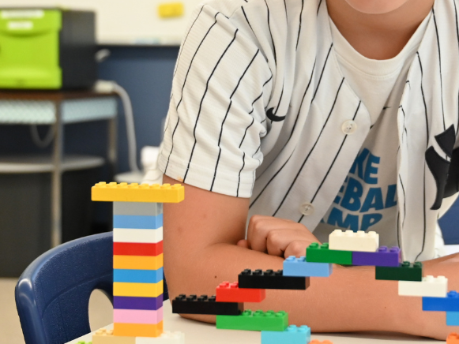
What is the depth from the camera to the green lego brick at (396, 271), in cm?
70.8
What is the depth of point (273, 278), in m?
0.720
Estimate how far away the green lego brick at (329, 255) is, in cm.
70.3
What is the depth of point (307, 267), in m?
0.707
